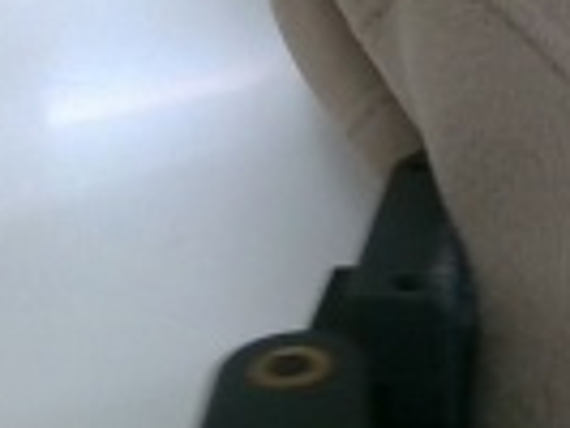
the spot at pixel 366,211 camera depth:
0.15 metres
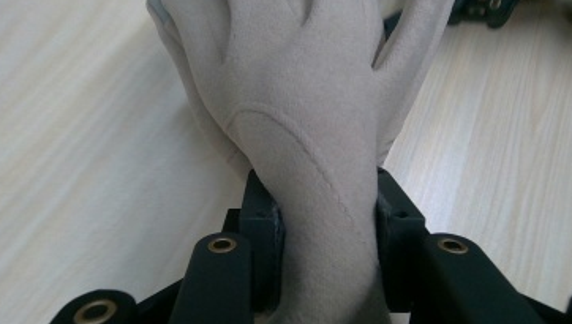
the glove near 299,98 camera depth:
0.09 metres
